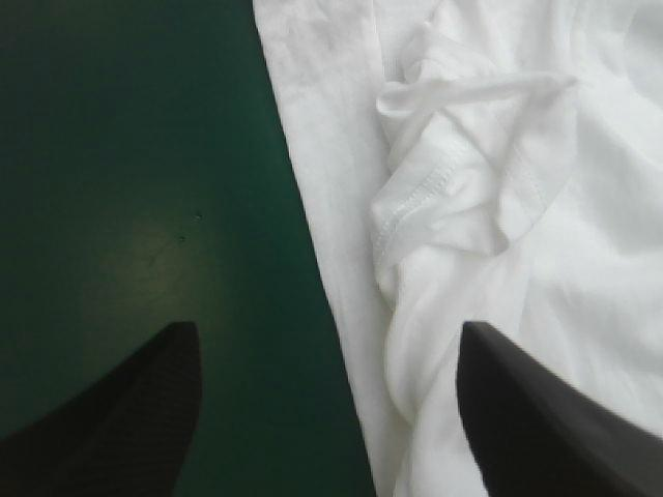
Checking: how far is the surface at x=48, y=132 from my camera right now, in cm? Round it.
24 cm
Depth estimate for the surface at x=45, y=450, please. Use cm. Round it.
7 cm
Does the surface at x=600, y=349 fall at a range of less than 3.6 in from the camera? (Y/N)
N
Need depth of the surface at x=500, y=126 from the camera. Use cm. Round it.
19 cm
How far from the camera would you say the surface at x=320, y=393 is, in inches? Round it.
10 in
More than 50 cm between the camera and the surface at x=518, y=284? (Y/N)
N
